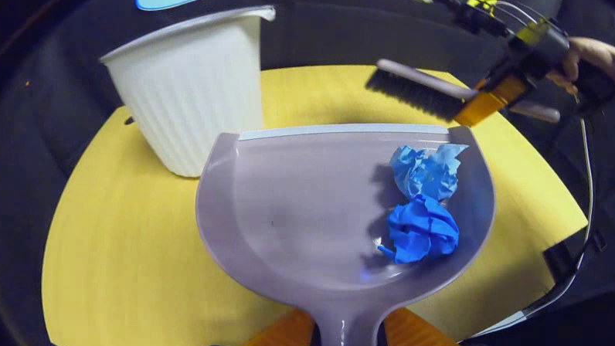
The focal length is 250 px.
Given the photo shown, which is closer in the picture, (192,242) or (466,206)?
(466,206)

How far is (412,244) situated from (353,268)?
0.040 m

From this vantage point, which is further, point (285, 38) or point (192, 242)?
point (285, 38)

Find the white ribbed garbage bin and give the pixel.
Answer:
(193, 96)

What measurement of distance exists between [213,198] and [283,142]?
6.6 centimetres

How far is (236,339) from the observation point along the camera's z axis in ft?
0.566

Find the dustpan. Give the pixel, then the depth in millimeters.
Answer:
(317, 216), 157 millimeters

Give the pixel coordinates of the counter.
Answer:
(116, 262)

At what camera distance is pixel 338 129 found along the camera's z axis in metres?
0.175

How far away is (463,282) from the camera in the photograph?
0.640 feet

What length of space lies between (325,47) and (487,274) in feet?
2.044

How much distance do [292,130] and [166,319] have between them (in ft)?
0.810

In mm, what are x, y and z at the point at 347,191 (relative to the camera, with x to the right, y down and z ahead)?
(26, 14, 162)

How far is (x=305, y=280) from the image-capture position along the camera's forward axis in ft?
0.432

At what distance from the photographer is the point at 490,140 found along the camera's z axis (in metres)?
0.368

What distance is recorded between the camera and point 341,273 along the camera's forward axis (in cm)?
13.3

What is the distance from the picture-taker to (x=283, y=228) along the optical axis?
6.07 inches

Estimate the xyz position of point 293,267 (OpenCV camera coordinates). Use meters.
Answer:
(-0.010, 0.064, 0.138)

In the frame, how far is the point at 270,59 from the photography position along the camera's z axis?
0.570 meters

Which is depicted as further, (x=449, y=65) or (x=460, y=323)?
(x=449, y=65)
